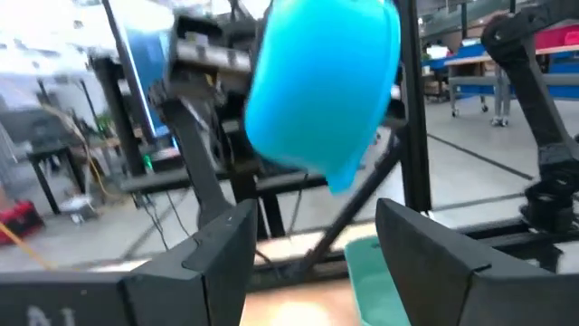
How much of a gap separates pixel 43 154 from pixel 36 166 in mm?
162

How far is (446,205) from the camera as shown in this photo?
2205 millimetres

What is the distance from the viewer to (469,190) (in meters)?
2.348

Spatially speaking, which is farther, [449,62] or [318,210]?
[449,62]

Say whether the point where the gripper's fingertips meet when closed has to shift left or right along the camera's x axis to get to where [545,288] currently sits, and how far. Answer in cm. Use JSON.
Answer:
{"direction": "right", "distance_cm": 2.8}

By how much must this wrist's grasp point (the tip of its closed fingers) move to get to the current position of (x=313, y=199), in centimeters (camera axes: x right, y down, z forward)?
(19.1, 29.6, 261.8)

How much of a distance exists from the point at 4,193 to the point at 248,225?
4.882 m

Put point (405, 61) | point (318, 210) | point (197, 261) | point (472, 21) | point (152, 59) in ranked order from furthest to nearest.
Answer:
point (472, 21) → point (318, 210) → point (152, 59) → point (405, 61) → point (197, 261)

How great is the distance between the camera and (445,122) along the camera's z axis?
170.58 inches

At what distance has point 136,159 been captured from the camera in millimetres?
970

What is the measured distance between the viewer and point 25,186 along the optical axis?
366.7 cm

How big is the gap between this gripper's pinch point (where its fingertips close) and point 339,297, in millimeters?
429

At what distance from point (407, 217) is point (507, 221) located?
60.6 centimetres

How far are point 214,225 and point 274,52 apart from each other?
2.17 inches

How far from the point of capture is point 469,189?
2.348 meters

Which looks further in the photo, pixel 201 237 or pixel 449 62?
pixel 449 62

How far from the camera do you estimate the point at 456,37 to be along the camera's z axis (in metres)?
4.290

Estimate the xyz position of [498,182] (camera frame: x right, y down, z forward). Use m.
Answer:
(1.681, 0.137, 2.367)

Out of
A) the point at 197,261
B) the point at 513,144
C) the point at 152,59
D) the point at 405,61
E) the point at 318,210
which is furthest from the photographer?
the point at 513,144

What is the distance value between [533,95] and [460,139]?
3.408 meters

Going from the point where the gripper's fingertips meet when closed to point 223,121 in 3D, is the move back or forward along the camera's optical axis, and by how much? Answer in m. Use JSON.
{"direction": "forward", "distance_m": 0.199}

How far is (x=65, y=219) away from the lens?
3784 millimetres

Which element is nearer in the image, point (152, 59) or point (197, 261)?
point (197, 261)

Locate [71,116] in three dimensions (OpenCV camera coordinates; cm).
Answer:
(-305.3, -68.4, 402.7)

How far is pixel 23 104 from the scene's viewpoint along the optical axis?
3724mm

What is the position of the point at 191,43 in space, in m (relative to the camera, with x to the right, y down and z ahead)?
(-0.067, -0.081, 0.194)

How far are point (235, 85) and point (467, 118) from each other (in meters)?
4.909
